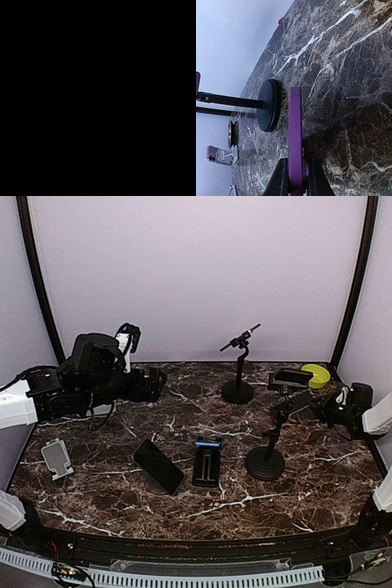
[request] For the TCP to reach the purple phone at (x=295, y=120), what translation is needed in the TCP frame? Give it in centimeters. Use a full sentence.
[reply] The gripper-frame move from the fingertips to the purple phone at (x=295, y=120) is 0.2 cm to the left, 3.1 cm up and 0.8 cm forward.
